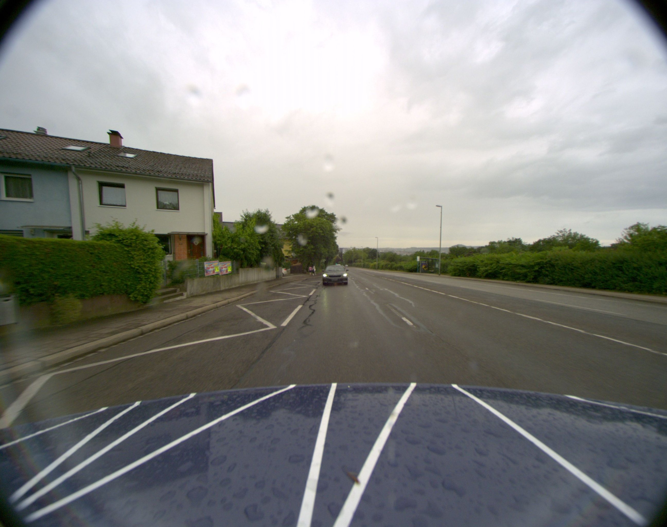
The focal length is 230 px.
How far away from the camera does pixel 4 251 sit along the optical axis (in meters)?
4.48

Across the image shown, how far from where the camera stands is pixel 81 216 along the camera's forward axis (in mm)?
12331

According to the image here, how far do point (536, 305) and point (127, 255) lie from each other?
14.3 meters

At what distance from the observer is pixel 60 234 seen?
489 inches

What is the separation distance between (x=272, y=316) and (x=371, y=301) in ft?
13.9

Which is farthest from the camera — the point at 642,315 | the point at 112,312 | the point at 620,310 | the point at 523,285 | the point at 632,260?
the point at 523,285

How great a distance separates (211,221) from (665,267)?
25420 millimetres

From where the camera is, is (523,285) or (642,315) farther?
(523,285)

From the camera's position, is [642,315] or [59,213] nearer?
[642,315]

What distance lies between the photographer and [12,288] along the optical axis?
4657 millimetres

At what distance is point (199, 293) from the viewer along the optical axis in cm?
1109

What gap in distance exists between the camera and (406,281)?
2064 cm

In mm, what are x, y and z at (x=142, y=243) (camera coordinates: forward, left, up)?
(7723, 6326, 747)

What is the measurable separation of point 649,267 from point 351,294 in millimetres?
15258

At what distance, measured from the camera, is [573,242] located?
7712cm

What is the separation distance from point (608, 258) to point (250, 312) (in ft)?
66.1

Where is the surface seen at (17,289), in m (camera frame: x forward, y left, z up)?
(4.76, 6.46, -0.48)

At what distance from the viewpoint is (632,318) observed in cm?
695

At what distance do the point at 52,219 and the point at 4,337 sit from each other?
11.2m

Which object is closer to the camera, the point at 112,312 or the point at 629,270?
the point at 112,312

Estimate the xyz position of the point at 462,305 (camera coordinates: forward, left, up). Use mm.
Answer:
(8766, -4774, -1468)

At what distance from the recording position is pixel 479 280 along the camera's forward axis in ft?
78.7

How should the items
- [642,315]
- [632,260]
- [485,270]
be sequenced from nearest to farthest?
[642,315]
[632,260]
[485,270]
